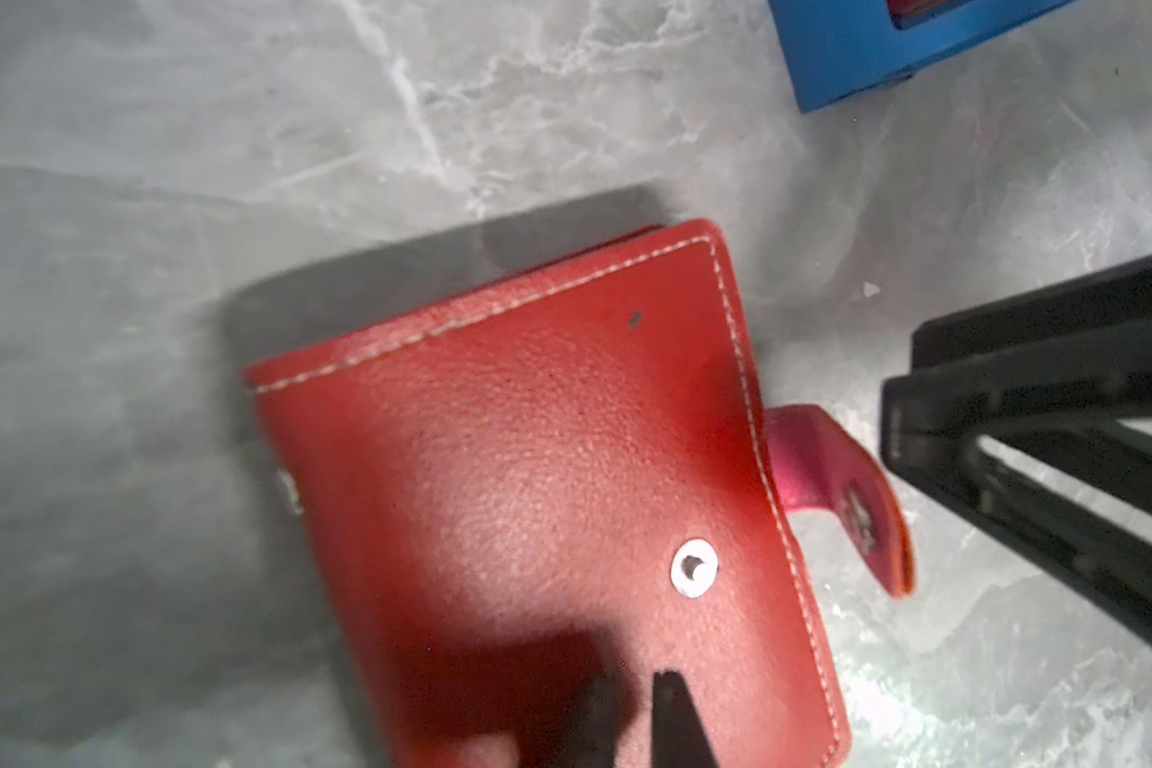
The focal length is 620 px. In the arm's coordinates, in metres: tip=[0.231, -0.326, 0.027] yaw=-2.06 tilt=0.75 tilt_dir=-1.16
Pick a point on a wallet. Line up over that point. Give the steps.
Wallet: at (539, 462)
Spot straight below the gripper: (581, 670)
Offset right in the image ≈ -0.014 m
Offset up in the image ≈ 0.035 m
Image right, in the arm's axes = (cos(yaw), sin(yaw)) = (cos(-2.06), sin(-2.06)) = (-0.470, -0.883)
Image up, in the arm's axes = (-sin(yaw), cos(yaw)) = (0.883, -0.470)
Move = offset right × image right + offset up × image up = -0.014 × (-0.470, -0.883) + 0.035 × (0.883, -0.470) = (0.037, -0.004) m
Target = tip + move = (0.231, -0.326) + (0.037, -0.004) = (0.268, -0.330) m
Distance to move = √(0.037² + (-0.004)²) = 0.037 m
Lined up before moving (within 0.02 m)? 0.037 ≥ 0.02, so no
